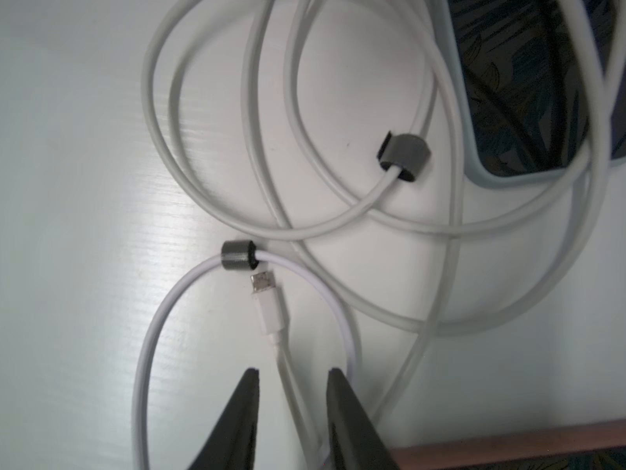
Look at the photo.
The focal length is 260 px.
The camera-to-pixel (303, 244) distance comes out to 12.1 centimetres.
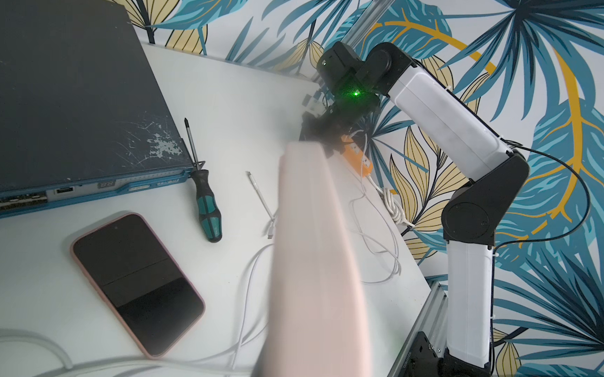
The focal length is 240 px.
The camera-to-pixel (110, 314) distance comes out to 24.1 centimetres.
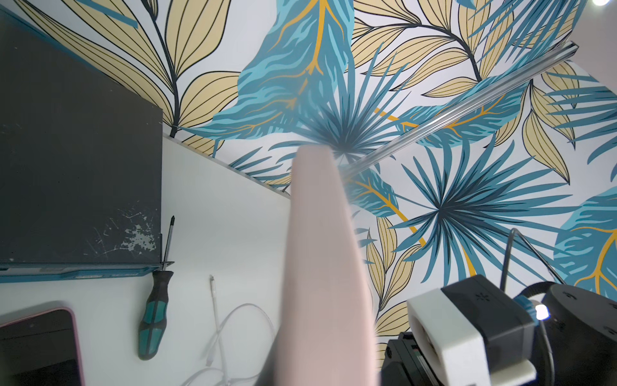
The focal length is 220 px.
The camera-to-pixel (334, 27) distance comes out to 40.7 centimetres.
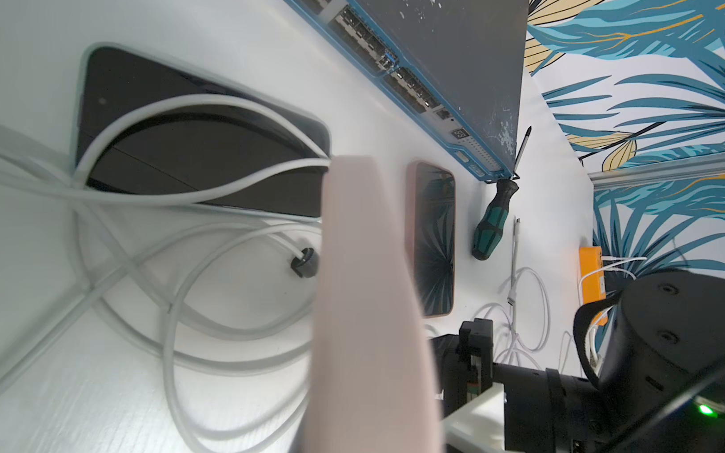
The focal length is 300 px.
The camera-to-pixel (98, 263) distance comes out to 14.0 centimetres.
